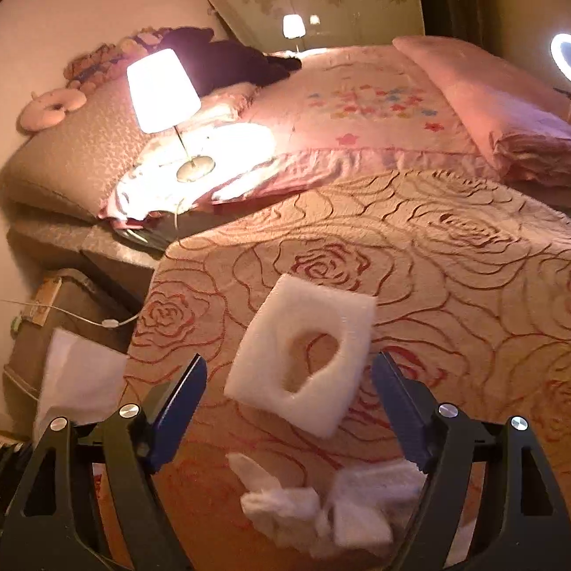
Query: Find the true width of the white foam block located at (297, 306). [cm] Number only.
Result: 6.6
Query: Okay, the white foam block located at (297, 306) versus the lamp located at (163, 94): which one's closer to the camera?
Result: white foam block
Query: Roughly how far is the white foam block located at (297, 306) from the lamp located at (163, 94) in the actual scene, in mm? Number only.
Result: 614
